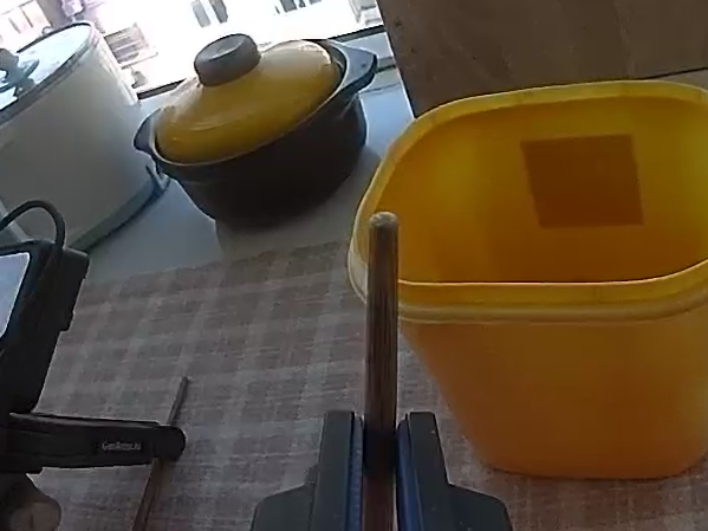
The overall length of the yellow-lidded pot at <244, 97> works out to 142 millimeters.
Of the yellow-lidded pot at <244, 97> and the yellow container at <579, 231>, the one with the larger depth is the yellow-lidded pot.
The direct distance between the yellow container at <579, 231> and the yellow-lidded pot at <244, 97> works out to 267 millimeters.
